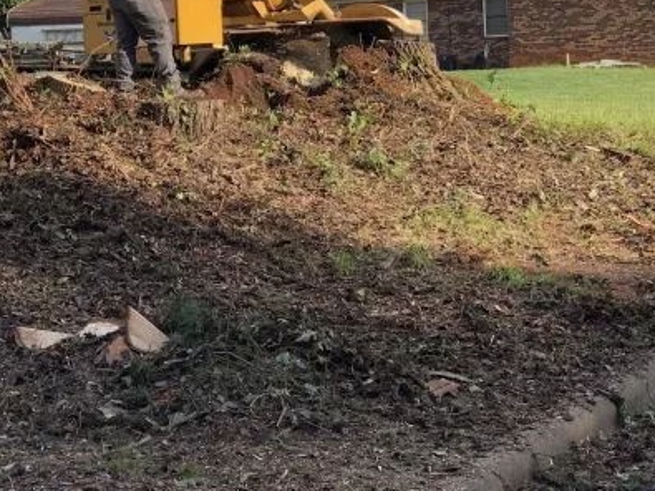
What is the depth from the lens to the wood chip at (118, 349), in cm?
549.6
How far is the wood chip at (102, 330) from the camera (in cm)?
589.5
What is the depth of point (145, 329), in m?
5.664
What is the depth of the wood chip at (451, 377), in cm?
556.1
